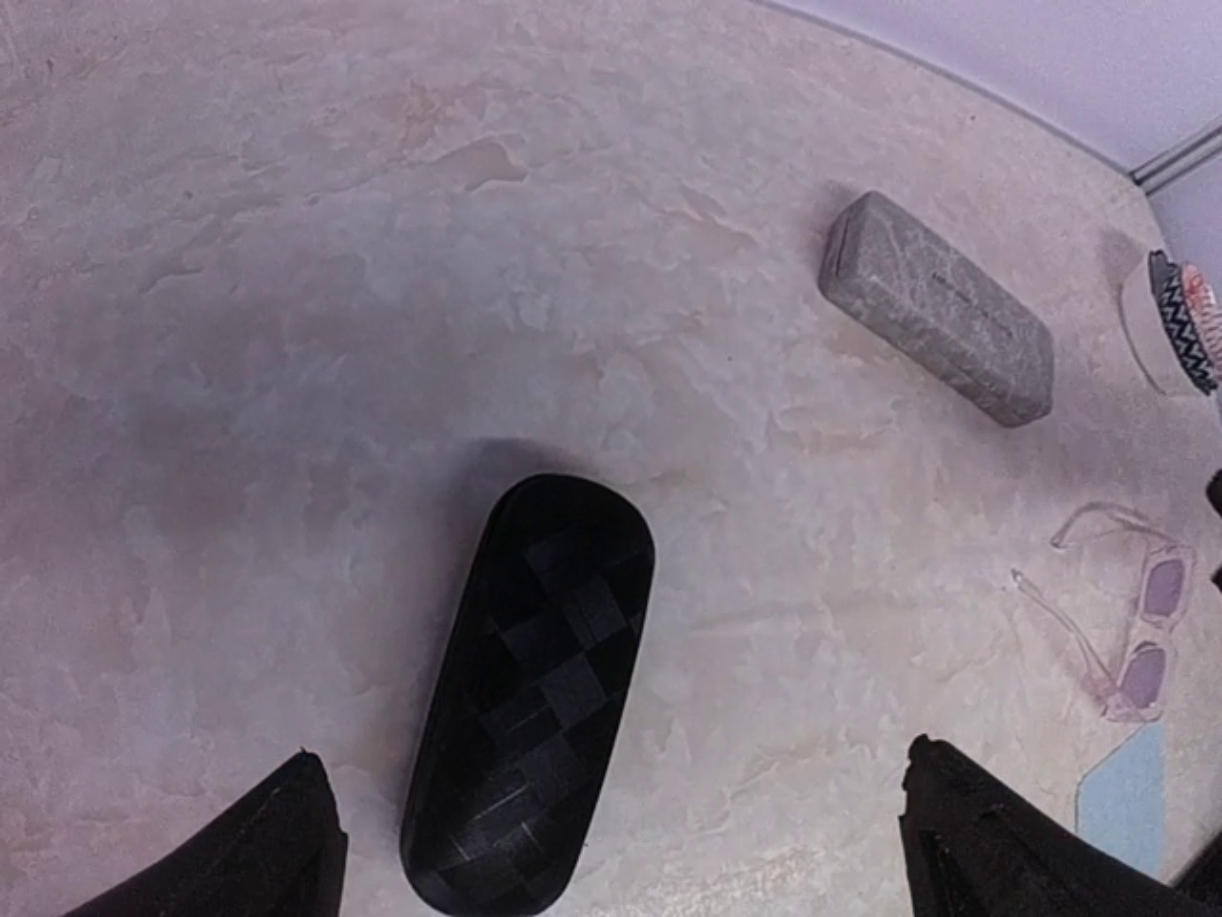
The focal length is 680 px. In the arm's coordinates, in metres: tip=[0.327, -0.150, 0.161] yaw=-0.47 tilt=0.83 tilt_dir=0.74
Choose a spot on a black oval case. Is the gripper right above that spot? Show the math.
Black oval case: pixel (545, 639)
Where the gripper would land: (488, 730)
Gap right in the image ≈ 0.018 m
Gap up in the image ≈ 0.029 m
Image right, in the arm's axes = (cos(yaw), sin(yaw)) = (cos(-0.47), sin(-0.47)) = (0.892, -0.453)
Image up, in the arm's axes = (-sin(yaw), cos(yaw)) = (0.453, 0.892)
Move = gap right × image right + gap up × image up = 0.018 × (0.892, -0.453) + 0.029 × (0.453, 0.892) = (0.029, 0.018) m
Target = tip + move = (0.327, -0.150) + (0.029, 0.018) = (0.356, -0.132) m
Length of the move = √(0.029² + 0.018²) = 0.034 m
Lined up (within 0.02 m)? 0.034 ≥ 0.02, so no
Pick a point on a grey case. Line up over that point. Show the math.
Grey case: pixel (892, 272)
Where the gripper would land: (488, 730)
Gap right in the image ≈ 0.191 m
Gap up in the image ≈ 0.202 m
Image right, in the arm's axes = (cos(yaw), sin(yaw)) = (cos(-0.47), sin(-0.47)) = (0.892, -0.453)
Image up, in the arm's axes = (-sin(yaw), cos(yaw)) = (0.453, 0.892)
Move = gap right × image right + gap up × image up = 0.191 × (0.892, -0.453) + 0.202 × (0.453, 0.892) = (0.262, 0.094) m
Target = tip + move = (0.327, -0.150) + (0.262, 0.094) = (0.589, -0.056) m
Length of the move = √(0.262² + 0.094²) = 0.278 m
Lined up before moving (within 0.02 m)? 0.278 ≥ 0.02, so no
